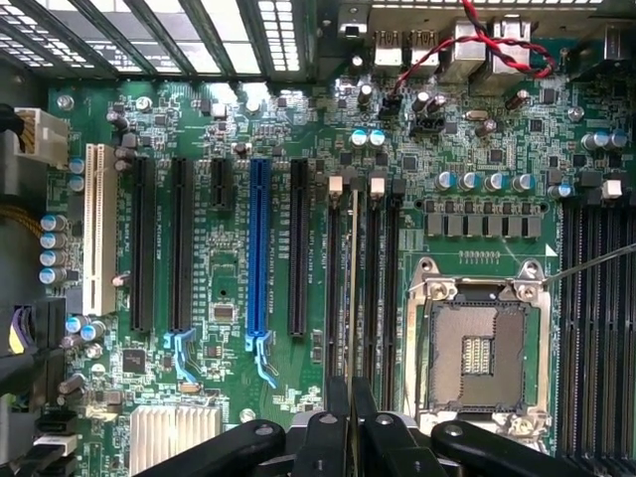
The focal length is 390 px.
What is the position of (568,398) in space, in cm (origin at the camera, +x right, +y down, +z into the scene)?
(13.4, 8.3, 20.6)

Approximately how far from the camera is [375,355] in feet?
0.677

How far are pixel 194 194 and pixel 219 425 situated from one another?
12.4 centimetres

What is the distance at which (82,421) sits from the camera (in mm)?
208

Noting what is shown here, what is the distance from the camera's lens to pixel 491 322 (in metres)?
0.206

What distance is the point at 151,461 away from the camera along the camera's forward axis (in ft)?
0.658

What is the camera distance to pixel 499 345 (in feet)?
0.676

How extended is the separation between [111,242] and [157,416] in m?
0.094

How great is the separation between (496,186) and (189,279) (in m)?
0.167

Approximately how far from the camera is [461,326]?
0.206 m

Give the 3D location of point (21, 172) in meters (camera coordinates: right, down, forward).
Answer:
(-0.151, -0.036, 0.198)

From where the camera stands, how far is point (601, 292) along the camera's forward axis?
0.207 m

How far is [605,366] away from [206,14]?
253 millimetres

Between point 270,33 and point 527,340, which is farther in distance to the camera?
point 527,340

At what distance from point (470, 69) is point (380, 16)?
5.1cm

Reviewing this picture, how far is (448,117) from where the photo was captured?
20.8cm

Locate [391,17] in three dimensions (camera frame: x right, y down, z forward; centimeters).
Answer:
(3.4, -10.4, 17.8)

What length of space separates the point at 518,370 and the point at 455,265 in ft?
0.212

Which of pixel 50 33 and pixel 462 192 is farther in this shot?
pixel 462 192

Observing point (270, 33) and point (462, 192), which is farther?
point (462, 192)

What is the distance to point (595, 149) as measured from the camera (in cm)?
20.6
